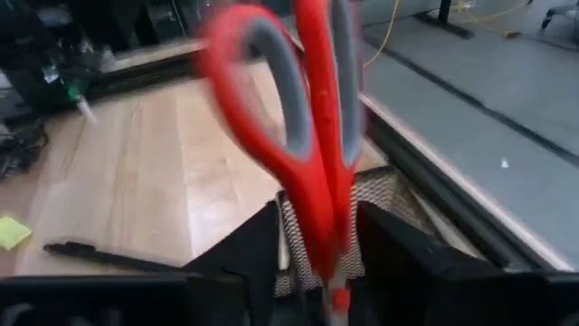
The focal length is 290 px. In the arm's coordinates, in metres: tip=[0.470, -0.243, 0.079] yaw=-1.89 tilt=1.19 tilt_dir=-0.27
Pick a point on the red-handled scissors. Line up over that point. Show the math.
Red-handled scissors: pixel (308, 136)
Where the gripper would land: (323, 213)
Gap right in the picture ≈ -0.003 m
Gap up in the picture ≈ 0.001 m
Picture right, in the arm's axes = (cos(yaw), sin(yaw)) = (cos(-1.89), sin(-1.89)) = (-0.314, -0.949)
Picture up, in the arm's axes = (-sin(yaw), cos(yaw)) = (0.949, -0.314)
Move = gap right × picture right + gap up × picture up = -0.003 × (-0.314, -0.949) + 0.001 × (0.949, -0.314) = (0.002, 0.003) m
New position = tip + move = (0.470, -0.243) + (0.002, 0.003) = (0.472, -0.240) m
Length of the move = √(0.002² + 0.003²) = 0.004 m
Lined up to begin with (within 0.02 m)? 0.004 < 0.02, so yes
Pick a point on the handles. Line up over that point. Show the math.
Handles: pixel (322, 240)
Where the gripper would land: (323, 213)
Gap right in the picture ≈ -0.002 m
Gap up in the picture ≈ -0.017 m
Picture right, in the arm's axes = (cos(yaw), sin(yaw)) = (cos(-1.89), sin(-1.89)) = (-0.314, -0.949)
Picture up, in the arm's axes = (-sin(yaw), cos(yaw)) = (0.949, -0.314)
Move = gap right × picture right + gap up × picture up = -0.002 × (-0.314, -0.949) + (-0.017) × (0.949, -0.314) = (-0.016, 0.007) m
New position = tip + move = (0.470, -0.243) + (-0.016, 0.007) = (0.454, -0.236) m
Length of the move = √((-0.016)² + 0.007²) = 0.017 m
Lined up to begin with (within 0.02 m)? 0.017 < 0.02, so yes
